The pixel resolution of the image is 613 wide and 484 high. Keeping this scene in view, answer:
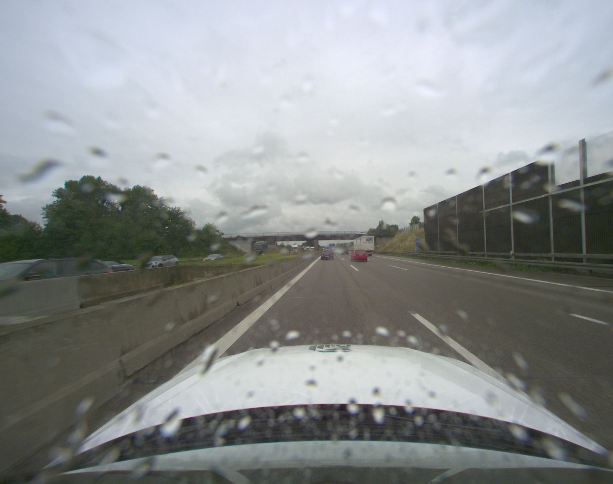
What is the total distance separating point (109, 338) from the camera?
9.85 feet

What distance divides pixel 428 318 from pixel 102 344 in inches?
215

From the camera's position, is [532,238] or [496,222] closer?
[532,238]

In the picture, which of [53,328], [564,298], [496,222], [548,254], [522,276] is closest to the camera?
[53,328]

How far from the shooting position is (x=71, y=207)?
242 ft

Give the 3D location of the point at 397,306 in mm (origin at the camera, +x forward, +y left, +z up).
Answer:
(6730, -2462, -1713)

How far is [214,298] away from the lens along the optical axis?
5602mm

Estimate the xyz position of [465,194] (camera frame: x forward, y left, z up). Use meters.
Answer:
(25.36, -16.38, 4.81)

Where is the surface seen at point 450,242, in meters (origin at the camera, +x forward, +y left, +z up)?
(28.87, -16.90, -0.12)

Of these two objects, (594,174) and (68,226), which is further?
(68,226)

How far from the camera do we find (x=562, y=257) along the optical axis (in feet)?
43.7

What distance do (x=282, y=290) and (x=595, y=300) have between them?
963 centimetres

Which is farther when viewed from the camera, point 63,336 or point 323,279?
point 323,279

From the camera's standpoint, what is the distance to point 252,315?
628 cm

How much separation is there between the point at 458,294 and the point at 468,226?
2060 cm

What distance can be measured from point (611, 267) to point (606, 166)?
538 centimetres

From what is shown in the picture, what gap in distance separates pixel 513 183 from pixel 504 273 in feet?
29.0

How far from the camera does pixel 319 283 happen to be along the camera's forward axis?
11.7 metres

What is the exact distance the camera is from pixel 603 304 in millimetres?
6185

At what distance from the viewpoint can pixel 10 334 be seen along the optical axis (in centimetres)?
220

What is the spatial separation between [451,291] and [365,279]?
4.51 meters

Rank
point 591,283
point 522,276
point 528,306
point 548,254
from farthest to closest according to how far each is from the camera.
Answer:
point 548,254
point 522,276
point 591,283
point 528,306

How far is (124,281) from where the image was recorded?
859 centimetres
